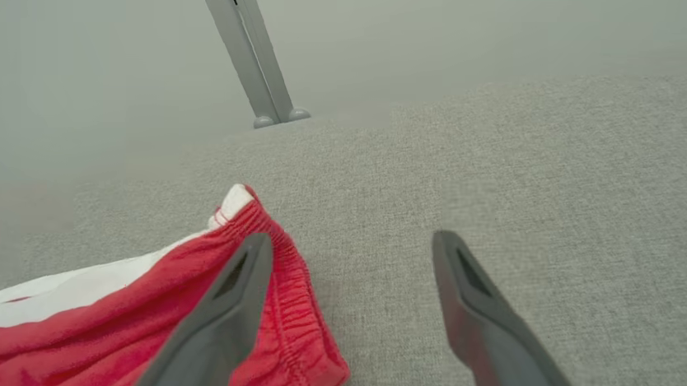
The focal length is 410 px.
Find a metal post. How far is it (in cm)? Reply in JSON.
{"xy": [240, 6], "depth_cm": 60.8}
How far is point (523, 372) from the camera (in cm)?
6.9
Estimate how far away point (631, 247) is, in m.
0.20
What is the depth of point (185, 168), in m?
0.37
